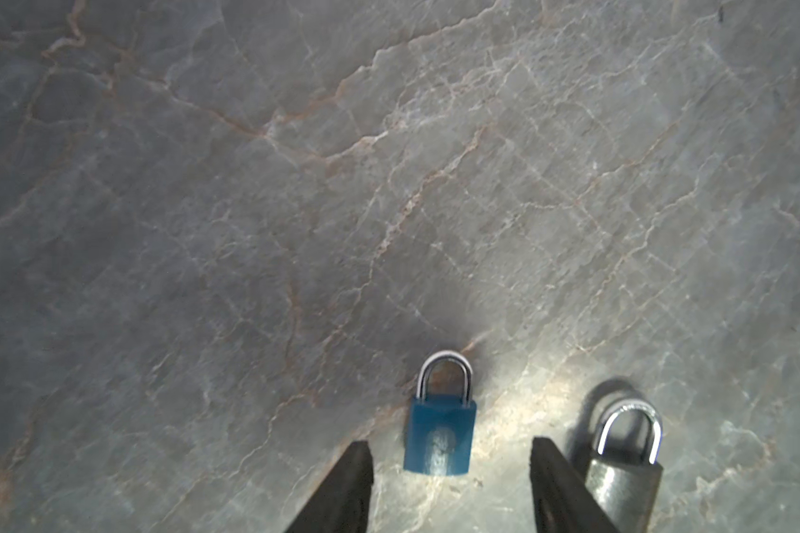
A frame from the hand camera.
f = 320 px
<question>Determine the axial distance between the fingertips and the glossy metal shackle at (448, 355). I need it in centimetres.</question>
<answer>3.5 cm</answer>
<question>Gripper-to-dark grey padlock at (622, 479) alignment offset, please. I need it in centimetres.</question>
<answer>right: 6.8 cm / down: 3.1 cm</answer>
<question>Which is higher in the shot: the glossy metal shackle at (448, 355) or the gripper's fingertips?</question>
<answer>the glossy metal shackle at (448, 355)</answer>
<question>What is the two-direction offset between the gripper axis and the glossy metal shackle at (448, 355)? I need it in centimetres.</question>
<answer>right: 0.2 cm / up: 0.9 cm</answer>
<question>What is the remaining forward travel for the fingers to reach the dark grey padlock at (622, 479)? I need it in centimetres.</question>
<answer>1.4 cm</answer>
